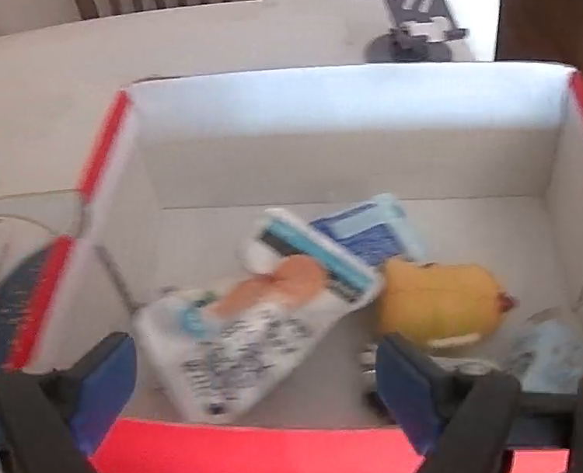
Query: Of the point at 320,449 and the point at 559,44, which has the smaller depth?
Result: It's the point at 320,449.
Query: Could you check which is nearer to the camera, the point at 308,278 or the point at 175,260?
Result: The closer one is the point at 308,278.
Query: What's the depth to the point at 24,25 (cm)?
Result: I'd say 129.7 centimeters.
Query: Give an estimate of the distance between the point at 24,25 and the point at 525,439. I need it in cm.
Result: Estimated: 152.1 centimeters.
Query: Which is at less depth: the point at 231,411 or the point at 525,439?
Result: The point at 525,439 is closer.
